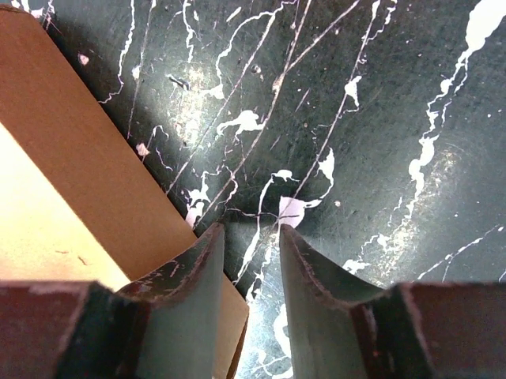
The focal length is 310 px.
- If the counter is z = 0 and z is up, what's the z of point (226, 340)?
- 3 cm
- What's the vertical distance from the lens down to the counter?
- 14 cm
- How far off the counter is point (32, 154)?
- 5 cm
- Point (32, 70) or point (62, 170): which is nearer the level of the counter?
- point (32, 70)
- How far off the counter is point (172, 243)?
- 2 cm
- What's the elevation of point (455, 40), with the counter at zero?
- 0 cm
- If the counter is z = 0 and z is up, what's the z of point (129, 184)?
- 2 cm
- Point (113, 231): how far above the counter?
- 5 cm
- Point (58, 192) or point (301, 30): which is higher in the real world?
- point (58, 192)
